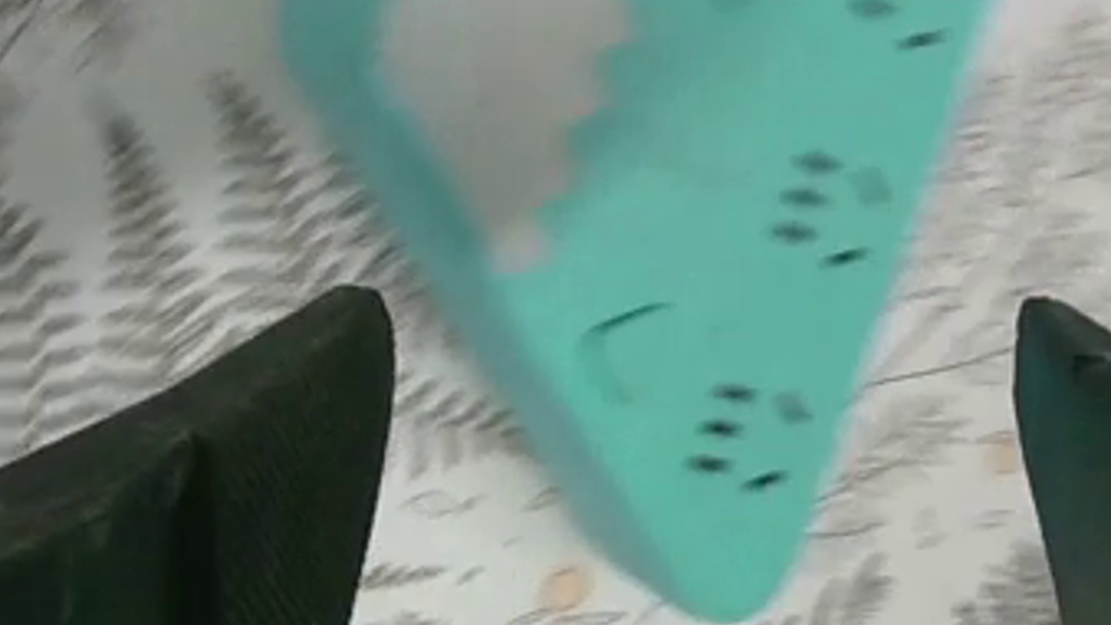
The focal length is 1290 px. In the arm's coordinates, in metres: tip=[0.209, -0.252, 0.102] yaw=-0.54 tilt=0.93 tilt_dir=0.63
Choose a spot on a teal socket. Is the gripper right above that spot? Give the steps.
Teal socket: pixel (800, 106)
Spot straight below the gripper: (551, 272)
Error right in the picture ≈ 0.047 m
Error up in the picture ≈ 0.025 m
Picture right, in the arm's axes = (cos(yaw), sin(yaw)) = (cos(-0.54), sin(-0.54)) = (0.858, -0.514)
Picture up, in the arm's axes = (-sin(yaw), cos(yaw)) = (0.514, 0.858)
Move = error right × picture right + error up × picture up = 0.047 × (0.858, -0.514) + 0.025 × (0.514, 0.858) = (0.053, -0.003) m
New position = tip + move = (0.209, -0.252) + (0.053, -0.003) = (0.262, -0.255) m
Distance to move = √(0.053² + (-0.003)²) = 0.053 m
Lined up (within 0.02 m)? 0.053 ≥ 0.02, so no
